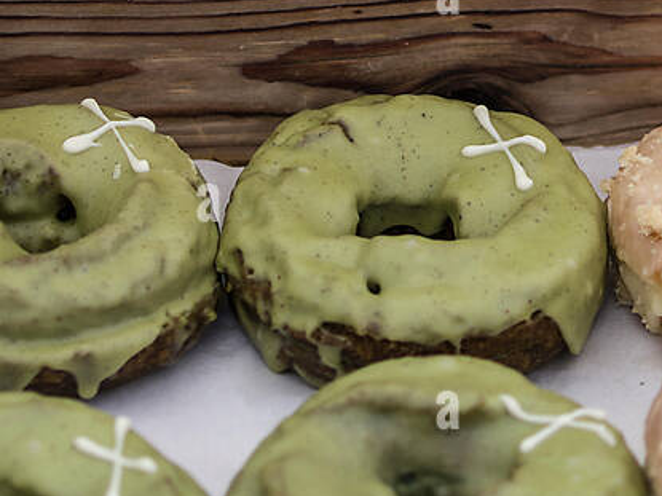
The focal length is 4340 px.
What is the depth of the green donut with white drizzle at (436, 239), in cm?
96.7
